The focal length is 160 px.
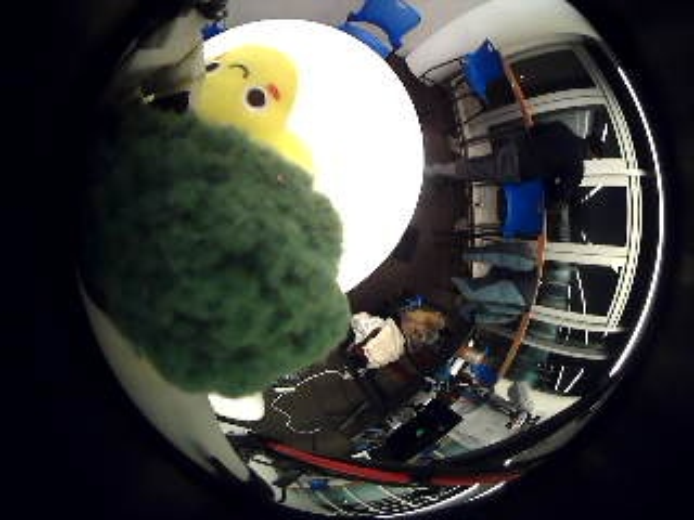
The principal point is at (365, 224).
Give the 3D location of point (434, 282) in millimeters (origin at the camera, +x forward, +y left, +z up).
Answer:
(1799, -810, -754)

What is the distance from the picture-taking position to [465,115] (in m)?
2.186

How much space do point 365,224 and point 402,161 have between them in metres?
0.263

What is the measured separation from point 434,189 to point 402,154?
1370 millimetres

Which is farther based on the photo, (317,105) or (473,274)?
(473,274)

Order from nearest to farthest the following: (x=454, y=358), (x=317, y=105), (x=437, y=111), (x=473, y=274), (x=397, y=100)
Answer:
(x=317, y=105) → (x=397, y=100) → (x=454, y=358) → (x=437, y=111) → (x=473, y=274)

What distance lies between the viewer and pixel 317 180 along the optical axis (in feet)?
1.368

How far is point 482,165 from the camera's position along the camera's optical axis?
43.44 inches

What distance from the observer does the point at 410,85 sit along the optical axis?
62.44 inches

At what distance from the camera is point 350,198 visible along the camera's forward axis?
0.460 metres

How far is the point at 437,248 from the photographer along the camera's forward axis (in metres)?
1.786

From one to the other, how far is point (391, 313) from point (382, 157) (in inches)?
49.32

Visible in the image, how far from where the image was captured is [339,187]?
17.53 inches

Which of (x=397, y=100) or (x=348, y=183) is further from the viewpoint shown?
(x=397, y=100)

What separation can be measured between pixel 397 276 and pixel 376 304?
335mm

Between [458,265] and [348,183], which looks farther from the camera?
[458,265]

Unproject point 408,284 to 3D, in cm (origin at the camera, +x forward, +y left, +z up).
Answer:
(157.4, -42.3, -66.4)

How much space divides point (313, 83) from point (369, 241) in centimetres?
52.8

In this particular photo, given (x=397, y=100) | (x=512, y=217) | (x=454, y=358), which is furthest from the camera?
(x=512, y=217)

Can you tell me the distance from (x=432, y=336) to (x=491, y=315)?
555mm

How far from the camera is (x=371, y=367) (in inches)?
40.87

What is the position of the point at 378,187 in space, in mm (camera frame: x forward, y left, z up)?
(504, -34, 104)

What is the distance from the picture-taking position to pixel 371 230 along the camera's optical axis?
496mm
